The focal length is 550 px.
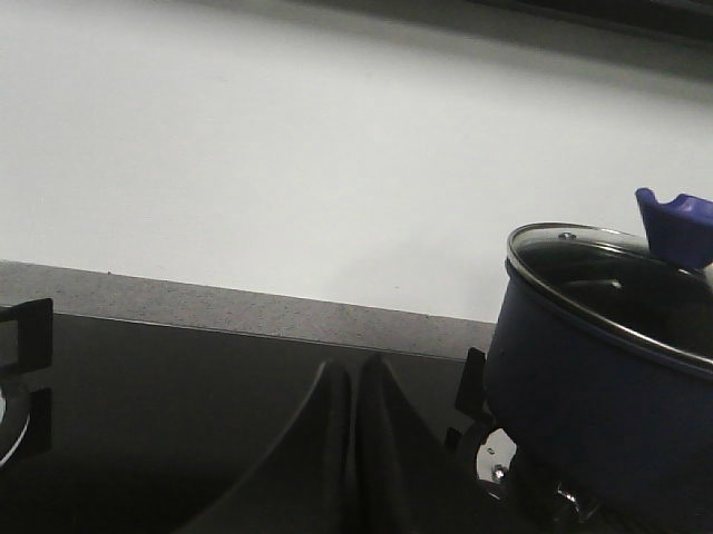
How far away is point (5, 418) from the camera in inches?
12.56

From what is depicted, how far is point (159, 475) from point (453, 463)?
0.296 metres

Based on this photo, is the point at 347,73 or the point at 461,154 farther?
the point at 461,154

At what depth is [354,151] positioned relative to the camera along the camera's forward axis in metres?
0.519

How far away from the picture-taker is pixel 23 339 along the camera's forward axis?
1.135 ft

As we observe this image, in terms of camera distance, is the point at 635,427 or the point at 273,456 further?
the point at 635,427

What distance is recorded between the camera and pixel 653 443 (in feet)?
0.776

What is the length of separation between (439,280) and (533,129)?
17.5 cm

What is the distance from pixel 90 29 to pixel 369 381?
0.480 metres

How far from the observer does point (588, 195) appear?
0.550 m

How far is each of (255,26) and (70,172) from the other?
215 mm

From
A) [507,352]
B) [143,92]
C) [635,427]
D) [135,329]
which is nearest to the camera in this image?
[635,427]

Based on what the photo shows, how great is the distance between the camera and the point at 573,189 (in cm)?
54.7

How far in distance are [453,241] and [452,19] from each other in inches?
8.22

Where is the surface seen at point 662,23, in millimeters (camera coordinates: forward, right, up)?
(447, 246, 178)

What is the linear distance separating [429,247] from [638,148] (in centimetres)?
22.5

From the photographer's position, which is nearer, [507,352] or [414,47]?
[507,352]

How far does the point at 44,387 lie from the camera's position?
0.371m

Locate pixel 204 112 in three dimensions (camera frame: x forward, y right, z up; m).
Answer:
(0.496, -0.137, 0.119)

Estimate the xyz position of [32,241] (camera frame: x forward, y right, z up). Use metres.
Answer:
(0.527, -0.308, 0.003)

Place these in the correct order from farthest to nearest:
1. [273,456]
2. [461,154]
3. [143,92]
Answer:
[461,154] > [143,92] > [273,456]

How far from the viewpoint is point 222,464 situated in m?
0.330

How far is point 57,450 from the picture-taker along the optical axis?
1.051 ft
